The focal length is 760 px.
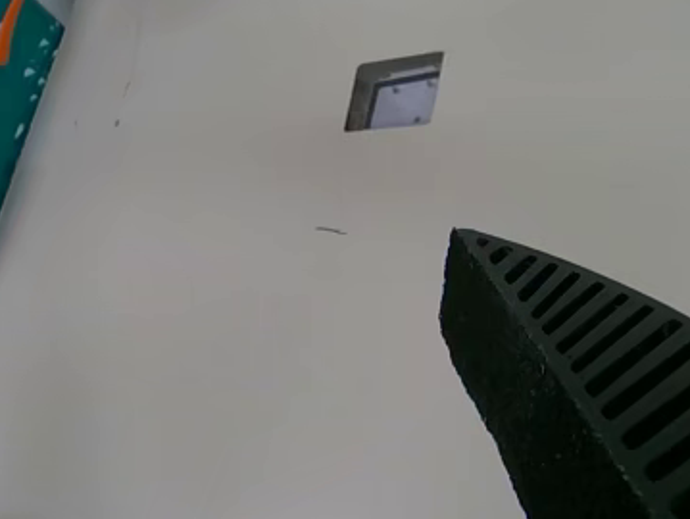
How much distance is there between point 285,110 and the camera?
53.3 cm

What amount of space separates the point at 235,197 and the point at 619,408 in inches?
18.04

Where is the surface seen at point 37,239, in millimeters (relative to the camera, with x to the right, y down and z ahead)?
(-267, -18, 628)

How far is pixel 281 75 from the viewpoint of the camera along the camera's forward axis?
547 mm

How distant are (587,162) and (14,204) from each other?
1.637 ft

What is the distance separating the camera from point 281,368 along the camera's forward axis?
458mm

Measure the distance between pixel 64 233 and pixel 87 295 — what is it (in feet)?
0.239

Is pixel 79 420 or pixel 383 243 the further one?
pixel 79 420

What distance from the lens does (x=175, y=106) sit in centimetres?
59.5

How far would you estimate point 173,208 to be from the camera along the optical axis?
555 mm

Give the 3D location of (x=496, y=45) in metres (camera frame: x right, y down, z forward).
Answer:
(0.089, -0.127, 0.464)

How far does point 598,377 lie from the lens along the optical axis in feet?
0.293

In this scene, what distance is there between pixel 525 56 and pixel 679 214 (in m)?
0.131

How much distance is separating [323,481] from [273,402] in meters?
0.058

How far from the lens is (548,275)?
10.7 centimetres

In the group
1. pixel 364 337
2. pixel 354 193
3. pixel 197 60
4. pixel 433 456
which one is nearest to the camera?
pixel 433 456

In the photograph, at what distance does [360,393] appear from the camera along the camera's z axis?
427mm

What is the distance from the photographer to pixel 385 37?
51.0 centimetres

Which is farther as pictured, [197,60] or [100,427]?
[197,60]

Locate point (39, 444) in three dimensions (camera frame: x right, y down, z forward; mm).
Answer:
(-228, 139, 539)

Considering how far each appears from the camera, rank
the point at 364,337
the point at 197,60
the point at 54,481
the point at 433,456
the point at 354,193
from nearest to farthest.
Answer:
the point at 433,456, the point at 364,337, the point at 354,193, the point at 54,481, the point at 197,60

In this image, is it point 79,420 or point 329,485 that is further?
point 79,420
